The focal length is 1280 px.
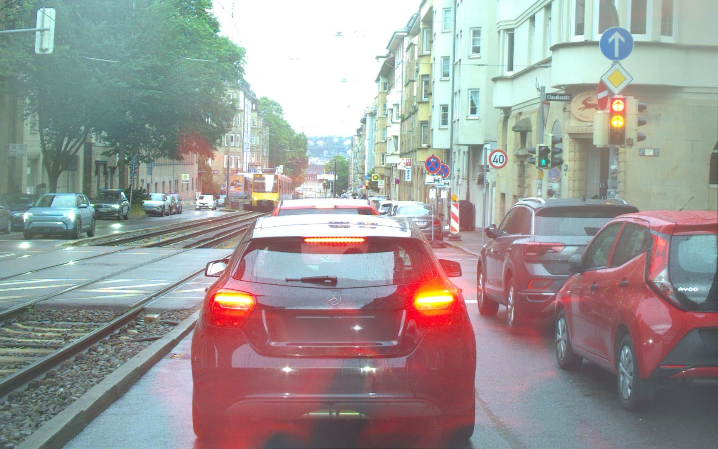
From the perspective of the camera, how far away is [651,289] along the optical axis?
30.1 feet

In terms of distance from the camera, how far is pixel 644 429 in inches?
345

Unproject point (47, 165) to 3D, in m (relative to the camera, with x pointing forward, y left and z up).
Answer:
(71.24, 17.19, 3.03)

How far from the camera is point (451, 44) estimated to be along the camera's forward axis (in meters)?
72.7

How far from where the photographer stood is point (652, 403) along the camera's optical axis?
9052 millimetres

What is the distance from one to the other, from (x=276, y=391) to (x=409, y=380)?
78 centimetres

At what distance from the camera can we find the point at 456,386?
756cm

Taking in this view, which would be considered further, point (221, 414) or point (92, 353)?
point (92, 353)

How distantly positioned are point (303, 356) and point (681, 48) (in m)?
28.3

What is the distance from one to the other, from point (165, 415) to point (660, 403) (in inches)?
139

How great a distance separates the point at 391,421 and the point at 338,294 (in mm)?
797

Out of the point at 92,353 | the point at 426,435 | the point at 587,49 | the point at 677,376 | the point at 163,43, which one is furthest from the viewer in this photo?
the point at 163,43

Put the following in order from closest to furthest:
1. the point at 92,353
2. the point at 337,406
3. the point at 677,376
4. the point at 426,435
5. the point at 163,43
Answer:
the point at 337,406
the point at 426,435
the point at 677,376
the point at 92,353
the point at 163,43

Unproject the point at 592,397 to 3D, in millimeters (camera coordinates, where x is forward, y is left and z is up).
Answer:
(10137, -1867, -1397)

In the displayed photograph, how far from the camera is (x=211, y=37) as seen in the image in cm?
7532

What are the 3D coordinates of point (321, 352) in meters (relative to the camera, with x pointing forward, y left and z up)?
(7.53, 0.21, -0.77)

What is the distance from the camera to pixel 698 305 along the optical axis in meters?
8.91

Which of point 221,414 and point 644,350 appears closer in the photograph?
point 221,414

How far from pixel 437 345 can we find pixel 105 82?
159 ft

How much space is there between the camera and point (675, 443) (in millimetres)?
8491

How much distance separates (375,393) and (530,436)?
4.83ft

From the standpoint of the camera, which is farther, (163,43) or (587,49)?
(163,43)

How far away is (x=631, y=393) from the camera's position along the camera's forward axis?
9.42 m
